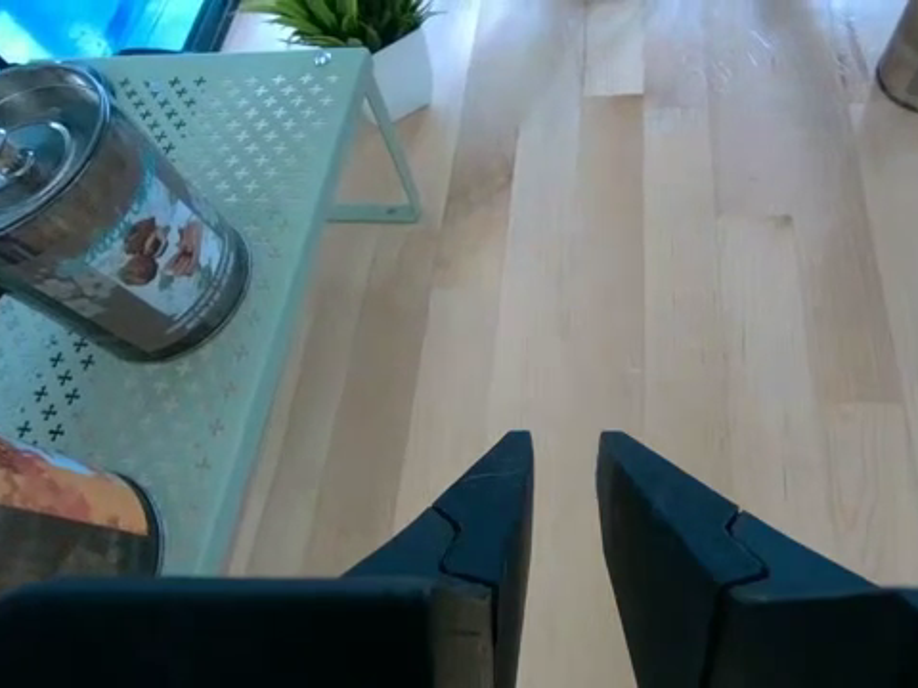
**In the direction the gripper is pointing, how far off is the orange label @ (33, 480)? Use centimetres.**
5.8 cm.

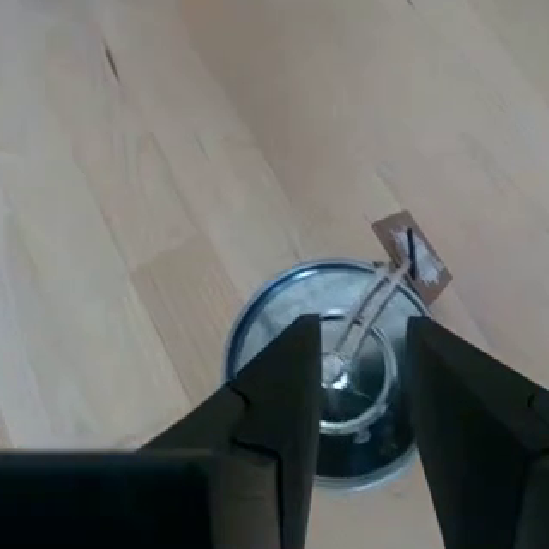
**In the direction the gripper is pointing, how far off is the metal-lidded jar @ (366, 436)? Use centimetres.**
4.8 cm.

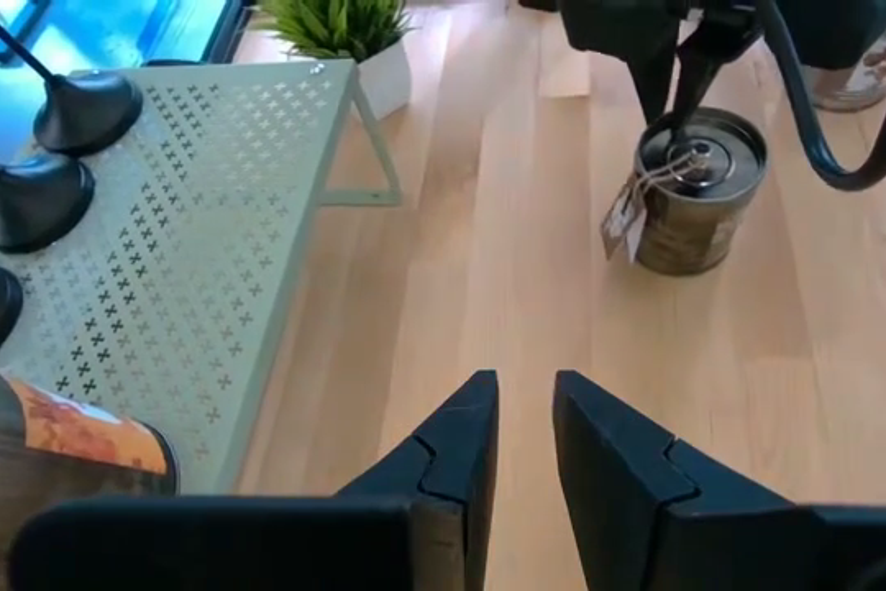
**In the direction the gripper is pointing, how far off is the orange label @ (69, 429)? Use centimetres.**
5.9 cm.

